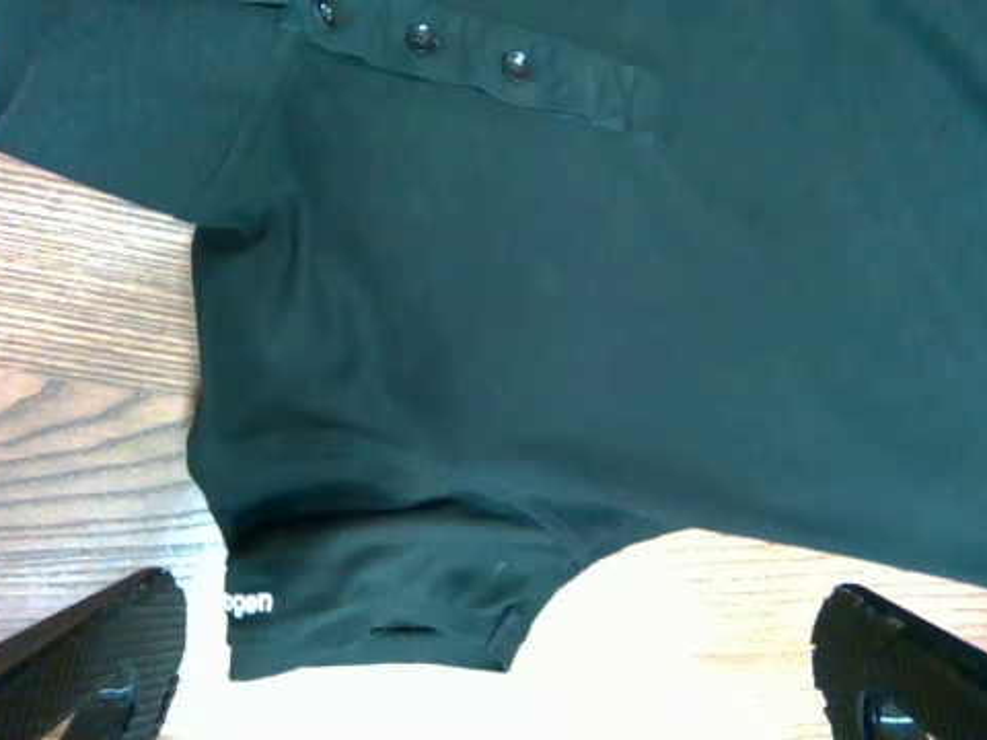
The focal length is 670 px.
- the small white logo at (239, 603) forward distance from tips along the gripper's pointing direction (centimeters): 13
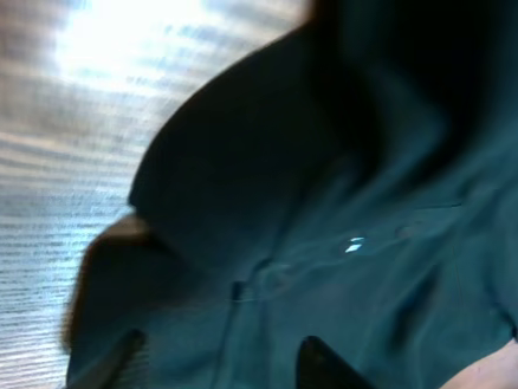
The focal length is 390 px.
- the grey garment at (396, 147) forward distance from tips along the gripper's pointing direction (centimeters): 8
